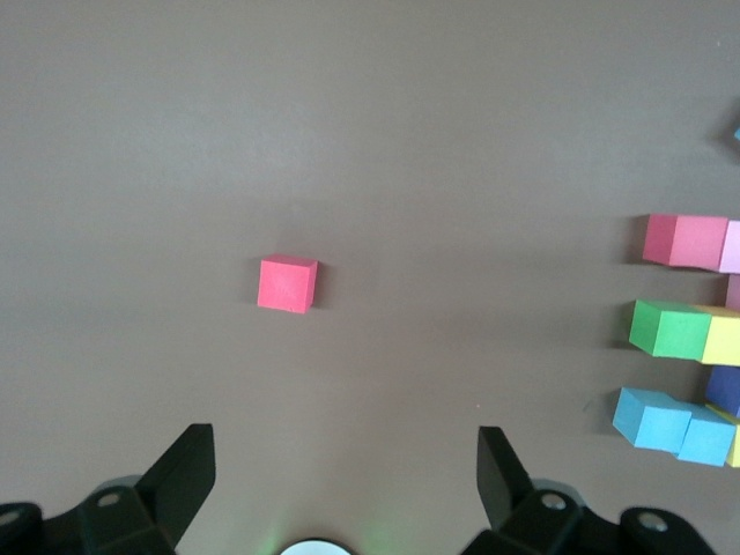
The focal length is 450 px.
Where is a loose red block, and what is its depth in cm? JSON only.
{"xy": [288, 285], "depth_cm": 55.9}
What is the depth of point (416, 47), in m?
0.55
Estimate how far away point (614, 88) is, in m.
0.55
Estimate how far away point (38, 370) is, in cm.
66.1
